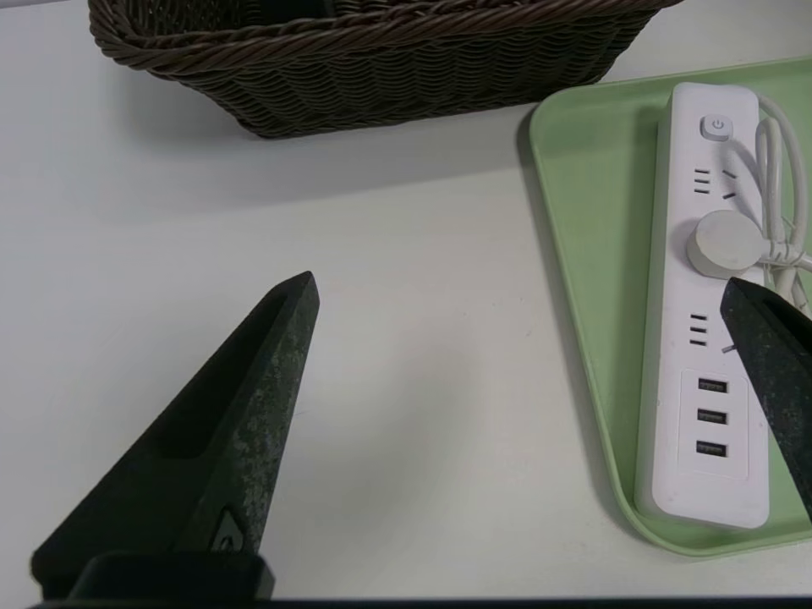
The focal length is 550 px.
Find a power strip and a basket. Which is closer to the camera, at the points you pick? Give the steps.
Power strip: at (704, 432), depth ~ 23.3 cm
Basket: at (403, 60), depth ~ 27.9 cm
Depths: 23.3 < 27.9
Answer: power strip
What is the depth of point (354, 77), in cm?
28.8
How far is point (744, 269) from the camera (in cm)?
25.0
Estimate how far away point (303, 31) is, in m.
0.24
